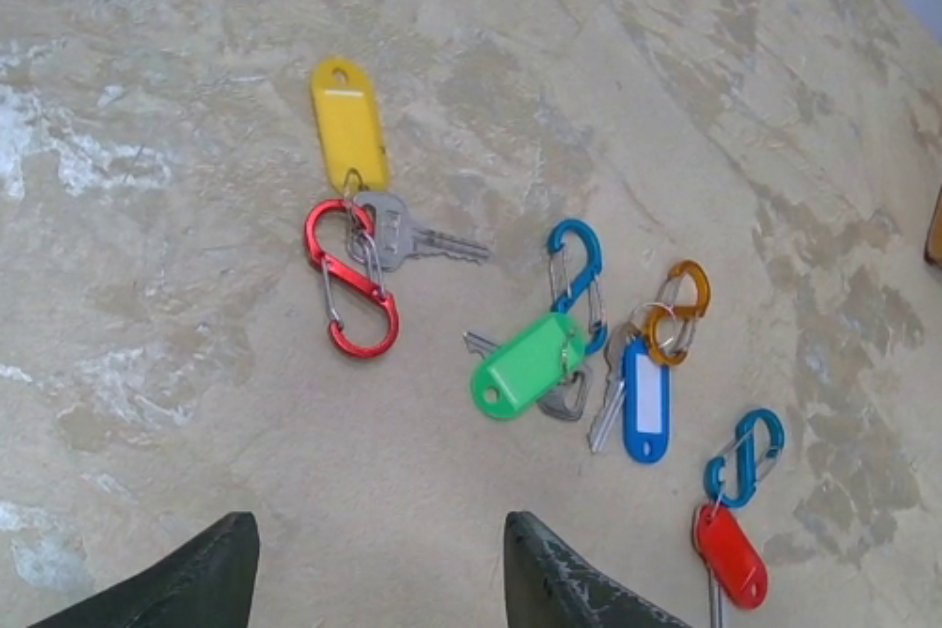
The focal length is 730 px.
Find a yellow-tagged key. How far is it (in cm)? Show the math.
Location: (345, 117)
Edges: (338, 57), (358, 188)
Apparent size = √((358 − 338)² + (188 − 57)²) = 133 px
True size ≈ 4.6 cm
Depth = focal length × true size ÷ apparent size = 730 × 4.6 ÷ 133 = 25.2 cm
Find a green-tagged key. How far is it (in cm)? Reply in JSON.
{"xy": [523, 365], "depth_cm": 25.3}
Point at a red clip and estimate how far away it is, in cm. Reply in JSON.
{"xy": [350, 281], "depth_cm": 22.7}
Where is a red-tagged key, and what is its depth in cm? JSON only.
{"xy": [730, 553], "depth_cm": 28.5}
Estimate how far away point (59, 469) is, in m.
0.191
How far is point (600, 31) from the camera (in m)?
0.300
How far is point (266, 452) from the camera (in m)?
0.216
